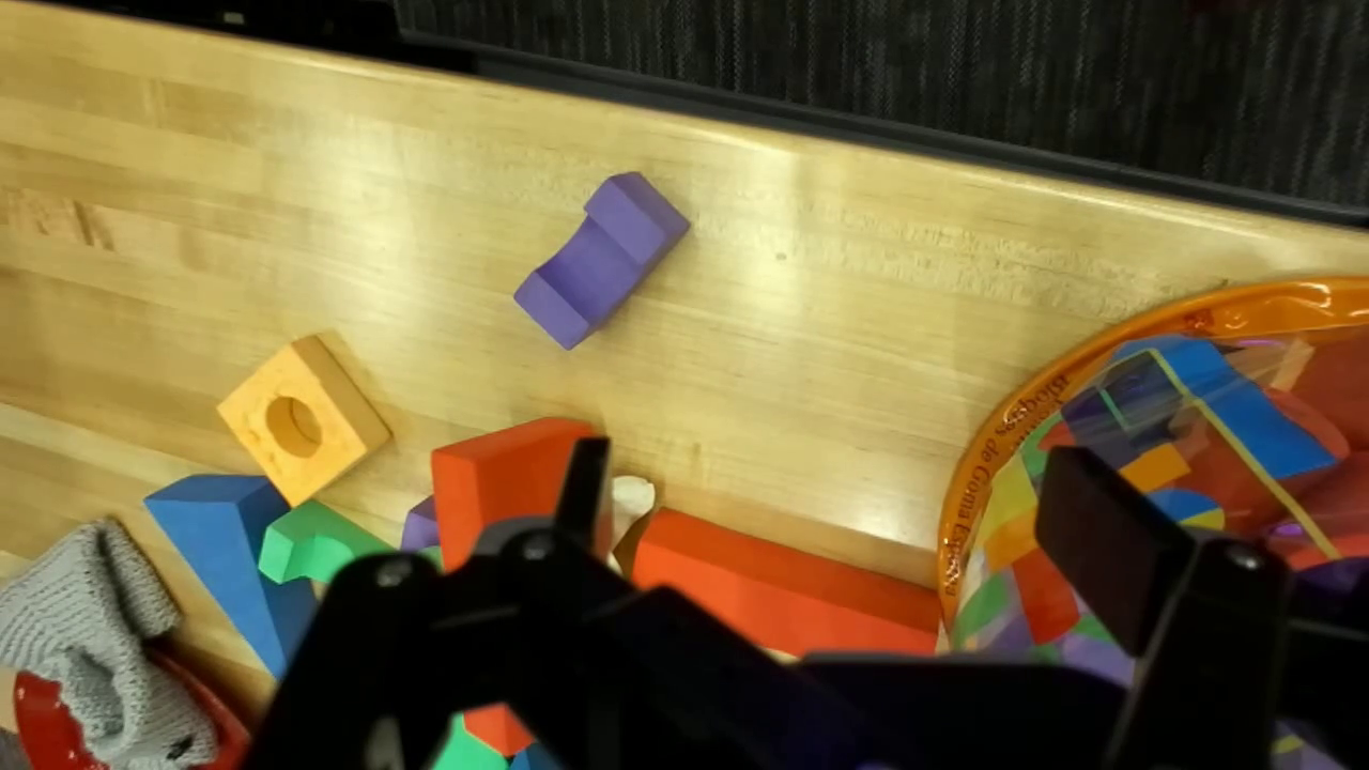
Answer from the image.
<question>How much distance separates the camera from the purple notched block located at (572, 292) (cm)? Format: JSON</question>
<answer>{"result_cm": 36.4}</answer>
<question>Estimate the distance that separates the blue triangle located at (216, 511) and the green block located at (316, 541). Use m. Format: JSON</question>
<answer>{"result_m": 0.063}</answer>
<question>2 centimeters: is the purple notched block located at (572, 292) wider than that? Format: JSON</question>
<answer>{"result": true}</answer>
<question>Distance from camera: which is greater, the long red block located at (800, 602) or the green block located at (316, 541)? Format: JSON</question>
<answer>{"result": "green block"}</answer>
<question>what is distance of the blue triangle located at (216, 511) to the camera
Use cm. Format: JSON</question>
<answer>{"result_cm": 48.1}</answer>
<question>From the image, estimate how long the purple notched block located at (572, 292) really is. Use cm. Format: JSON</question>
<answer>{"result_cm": 8.1}</answer>
